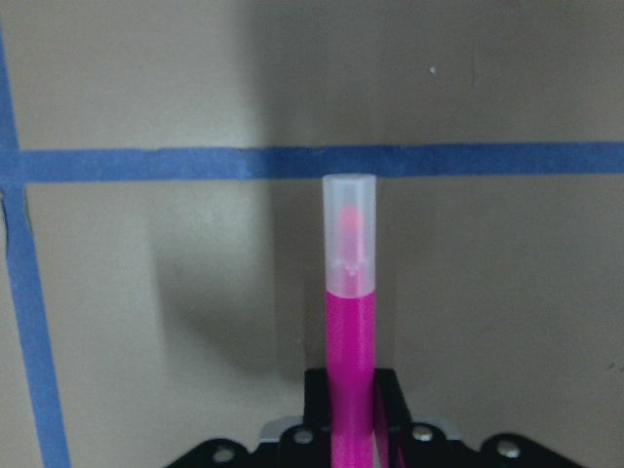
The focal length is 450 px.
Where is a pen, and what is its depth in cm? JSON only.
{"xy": [347, 192], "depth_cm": 13.3}
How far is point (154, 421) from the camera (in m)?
0.160
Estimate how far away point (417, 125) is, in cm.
13.9
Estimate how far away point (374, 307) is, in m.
0.153
